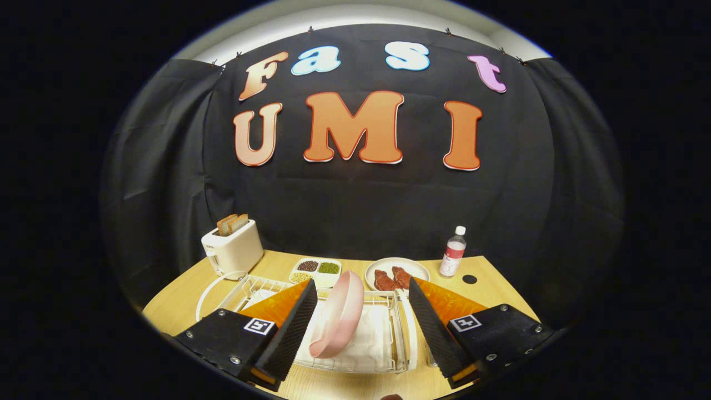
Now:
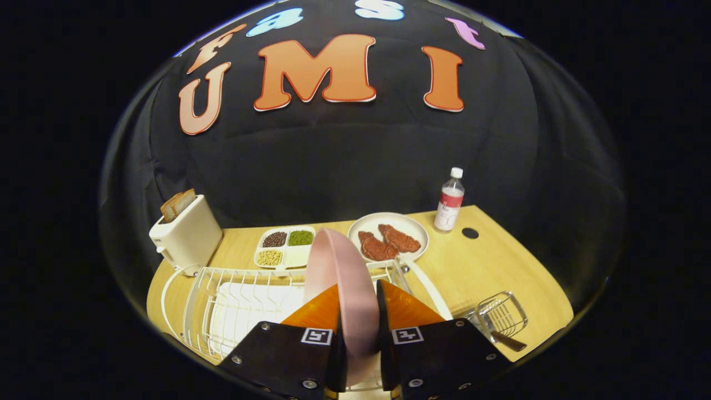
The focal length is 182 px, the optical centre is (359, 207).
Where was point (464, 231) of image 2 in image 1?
[465, 277]
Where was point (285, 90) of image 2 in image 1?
[329, 145]
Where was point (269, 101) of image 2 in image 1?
[316, 153]
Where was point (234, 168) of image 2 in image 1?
[281, 203]
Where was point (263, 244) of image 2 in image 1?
[298, 268]
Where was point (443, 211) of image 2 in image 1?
[446, 260]
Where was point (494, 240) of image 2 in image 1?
[490, 286]
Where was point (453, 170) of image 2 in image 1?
[458, 228]
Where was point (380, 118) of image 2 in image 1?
[404, 177]
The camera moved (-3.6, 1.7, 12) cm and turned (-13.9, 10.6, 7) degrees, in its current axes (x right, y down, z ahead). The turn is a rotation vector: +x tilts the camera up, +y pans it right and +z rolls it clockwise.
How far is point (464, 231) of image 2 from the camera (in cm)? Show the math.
Match in image 1: (465, 277)
Lens distortion: too large to triangulate
Estimated depth ≈ 44.7 cm
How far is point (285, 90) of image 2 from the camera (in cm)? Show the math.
Match in image 1: (329, 145)
Lens distortion: too large to triangulate
Estimated depth ≈ 36.6 cm
